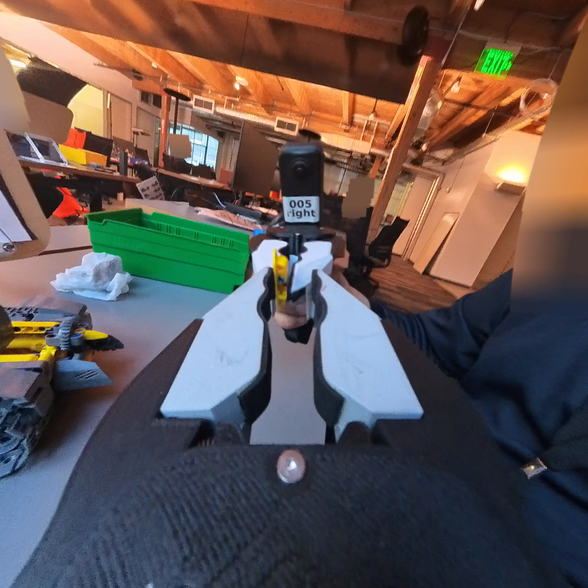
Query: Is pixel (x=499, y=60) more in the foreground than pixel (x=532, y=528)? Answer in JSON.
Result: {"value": false}
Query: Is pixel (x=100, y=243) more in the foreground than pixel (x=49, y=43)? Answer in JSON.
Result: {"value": true}
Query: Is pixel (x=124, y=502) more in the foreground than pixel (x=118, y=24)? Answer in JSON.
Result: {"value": true}
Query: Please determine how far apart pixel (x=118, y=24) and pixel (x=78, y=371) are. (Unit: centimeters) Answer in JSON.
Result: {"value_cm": 595.2}
